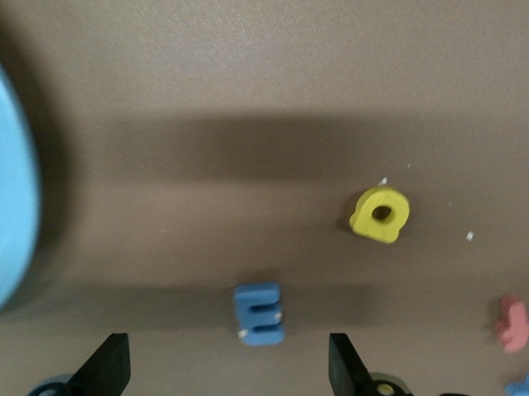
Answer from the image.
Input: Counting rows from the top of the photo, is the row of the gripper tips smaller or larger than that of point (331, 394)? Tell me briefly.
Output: The row number is smaller for the gripper tips.
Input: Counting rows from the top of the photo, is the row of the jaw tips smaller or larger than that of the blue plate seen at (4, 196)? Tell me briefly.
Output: The row number is larger for the jaw tips.
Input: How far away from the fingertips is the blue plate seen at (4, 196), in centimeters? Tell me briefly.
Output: The distance from the fingertips to the blue plate seen at (4, 196) is 12.0 cm.
